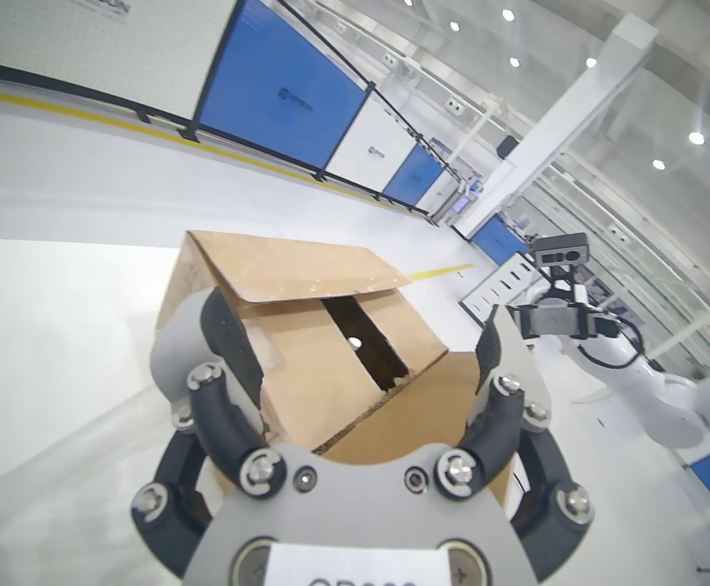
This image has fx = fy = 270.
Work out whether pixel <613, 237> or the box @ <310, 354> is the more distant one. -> Pixel <613, 237>.
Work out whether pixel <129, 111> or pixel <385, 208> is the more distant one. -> Pixel <385, 208>.
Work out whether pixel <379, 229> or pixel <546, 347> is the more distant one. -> Pixel <546, 347>.
